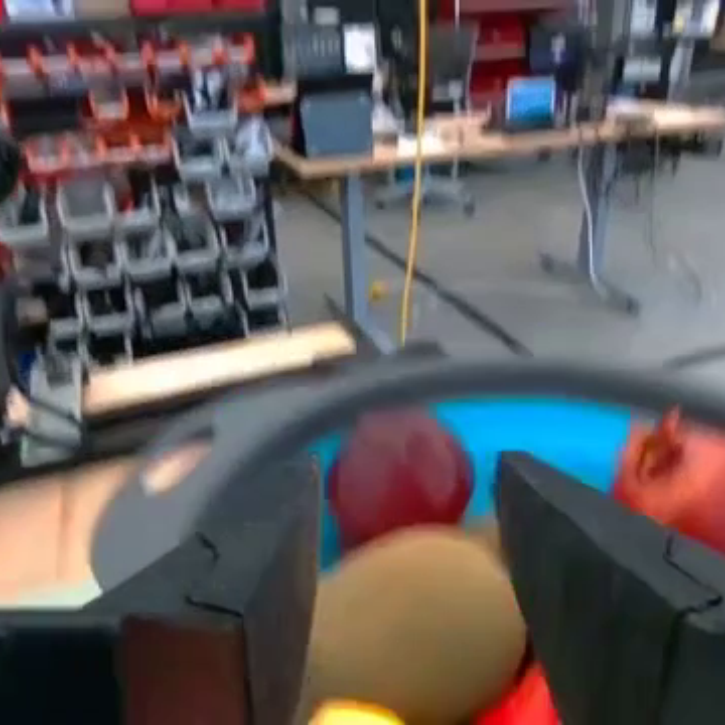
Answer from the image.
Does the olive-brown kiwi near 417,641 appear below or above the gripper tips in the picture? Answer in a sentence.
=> The olive-brown kiwi near 417,641 appears below the gripper tips in the picture.
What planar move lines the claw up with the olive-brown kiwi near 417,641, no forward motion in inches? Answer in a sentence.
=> I'd say 0.3 in right and 2.2 in down.
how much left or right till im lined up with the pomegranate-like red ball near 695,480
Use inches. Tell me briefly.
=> Looks like 3.4 in right.
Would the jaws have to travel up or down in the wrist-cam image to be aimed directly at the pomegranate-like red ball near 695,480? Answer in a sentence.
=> I'd say down.
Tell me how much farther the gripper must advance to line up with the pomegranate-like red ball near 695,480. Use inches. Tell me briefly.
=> About 2.2 in along the axis.
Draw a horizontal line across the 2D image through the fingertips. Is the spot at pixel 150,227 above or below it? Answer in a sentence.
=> In the 2D image, the spot at pixel 150,227 is above the fingertips.
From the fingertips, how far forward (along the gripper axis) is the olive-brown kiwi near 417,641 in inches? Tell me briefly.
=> About 0.8 in.
